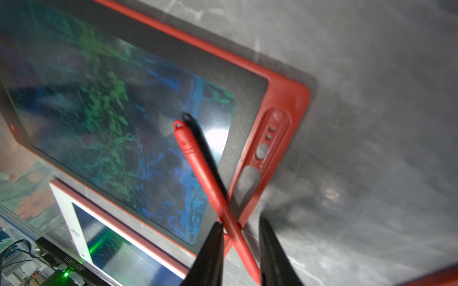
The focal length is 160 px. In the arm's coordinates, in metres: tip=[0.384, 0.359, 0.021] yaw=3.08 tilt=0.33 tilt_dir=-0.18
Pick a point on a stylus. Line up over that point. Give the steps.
Stylus: at (185, 138)
Spot straight below the gripper: (232, 232)
Offset right in the image ≈ -0.022 m
Offset up in the image ≈ 0.056 m
Image right, in the arm's axes = (cos(yaw), sin(yaw)) = (cos(3.08), sin(3.08)) = (-0.998, 0.062)
Image up, in the arm's axes = (-sin(yaw), cos(yaw)) = (-0.062, -0.998)
Move = offset right × image right + offset up × image up = -0.022 × (-0.998, 0.062) + 0.056 × (-0.062, -0.998) = (0.018, -0.057) m
New position = tip + move = (0.384, 0.359) + (0.018, -0.057) = (0.402, 0.302) m
Distance to move = √(0.018² + (-0.057)²) = 0.060 m
Lined up already (within 0.02 m)? 0.060 ≥ 0.02, so no
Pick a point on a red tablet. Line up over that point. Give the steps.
Red tablet: at (104, 74)
Spot straight below the gripper: (232, 232)
Offset right in the image ≈ -0.071 m
Offset up in the image ≈ 0.081 m
Image right, in the arm's axes = (cos(yaw), sin(yaw)) = (cos(3.08), sin(3.08)) = (-0.998, 0.062)
Image up, in the arm's axes = (-sin(yaw), cos(yaw)) = (-0.062, -0.998)
Move = offset right × image right + offset up × image up = -0.071 × (-0.998, 0.062) + 0.081 × (-0.062, -0.998) = (0.066, -0.085) m
New position = tip + move = (0.384, 0.359) + (0.066, -0.085) = (0.450, 0.274) m
Distance to move = √(0.066² + (-0.085)²) = 0.108 m
Lined up already (within 0.02 m)? 0.108 ≥ 0.02, so no
